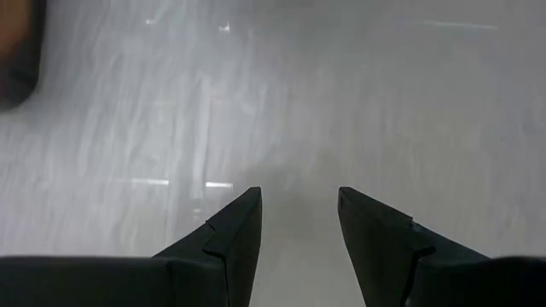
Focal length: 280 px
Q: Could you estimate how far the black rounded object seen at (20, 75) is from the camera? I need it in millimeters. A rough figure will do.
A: 165 millimeters
